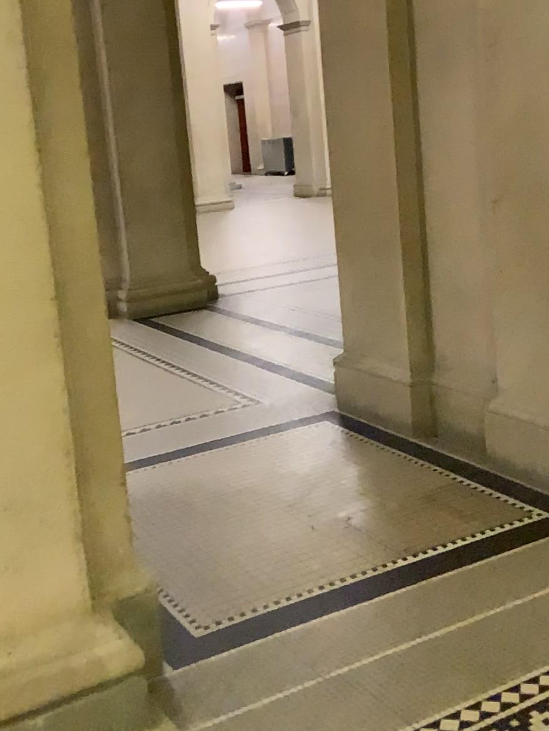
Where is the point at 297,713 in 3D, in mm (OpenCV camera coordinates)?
(54, 834, 2514)

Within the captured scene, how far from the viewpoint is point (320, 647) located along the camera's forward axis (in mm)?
2801

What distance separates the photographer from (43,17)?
7.70ft

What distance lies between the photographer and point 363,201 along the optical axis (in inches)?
172

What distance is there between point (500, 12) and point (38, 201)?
207 cm

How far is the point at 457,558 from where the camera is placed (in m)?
3.25

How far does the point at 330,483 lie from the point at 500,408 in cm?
73

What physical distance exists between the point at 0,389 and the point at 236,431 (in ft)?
7.86

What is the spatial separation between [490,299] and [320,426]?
3.58 ft

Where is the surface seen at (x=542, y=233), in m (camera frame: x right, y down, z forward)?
(0.96, -0.47, 3.57)

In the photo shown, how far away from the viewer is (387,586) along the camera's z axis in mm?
3100

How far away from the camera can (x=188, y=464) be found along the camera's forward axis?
427cm

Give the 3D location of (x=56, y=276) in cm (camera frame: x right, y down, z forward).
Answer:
(-51, -21, 231)

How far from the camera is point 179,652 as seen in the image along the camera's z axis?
9.26 feet

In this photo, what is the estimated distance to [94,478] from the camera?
256 centimetres

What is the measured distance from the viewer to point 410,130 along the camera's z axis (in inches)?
167
